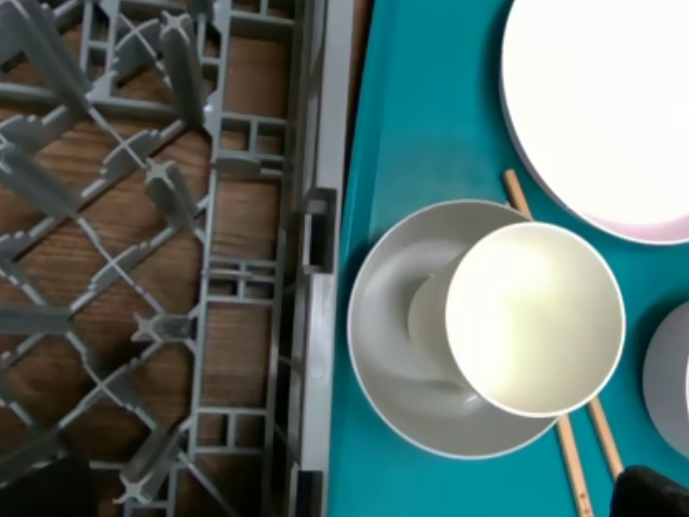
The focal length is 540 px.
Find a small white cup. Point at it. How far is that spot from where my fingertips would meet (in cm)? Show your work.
Where the fingertips would meet: pixel (351, 487), depth ≈ 9.5 cm
Small white cup: pixel (517, 320), depth ≈ 21.9 cm
Ahead = object depth − fingertip depth = 21.9 − 9.5 = 12.4 cm
Right of the fingertips ≈ 6.7 cm
Down from the fingertips ≈ -2.4 cm
Total distance = √(ahead² + right² + down²) = √(12.4² + 6.7² + (-2.4)²) = 14.3 cm
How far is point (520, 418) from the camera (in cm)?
26.9
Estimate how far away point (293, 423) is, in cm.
19.4
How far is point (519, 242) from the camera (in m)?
0.21
